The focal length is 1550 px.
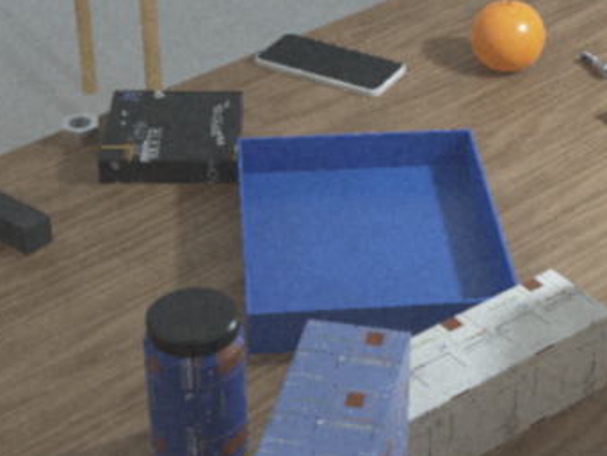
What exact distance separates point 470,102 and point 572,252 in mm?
264

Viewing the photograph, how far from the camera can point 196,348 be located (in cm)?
101.7

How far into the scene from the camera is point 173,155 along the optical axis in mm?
1385

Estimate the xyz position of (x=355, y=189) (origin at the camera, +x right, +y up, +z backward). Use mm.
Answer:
(46, 34, -1376)

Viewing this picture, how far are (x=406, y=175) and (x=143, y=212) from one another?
0.235m

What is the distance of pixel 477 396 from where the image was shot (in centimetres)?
105.7

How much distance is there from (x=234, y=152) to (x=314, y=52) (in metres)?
0.232

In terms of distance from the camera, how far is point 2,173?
141.0cm

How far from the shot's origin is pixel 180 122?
4.703 ft

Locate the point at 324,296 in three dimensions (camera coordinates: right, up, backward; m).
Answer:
(0.017, -0.055, -1.246)

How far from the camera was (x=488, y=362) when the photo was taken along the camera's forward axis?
1069 millimetres

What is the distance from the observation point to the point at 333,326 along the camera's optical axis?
953 millimetres

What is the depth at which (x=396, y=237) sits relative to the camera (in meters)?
1.313
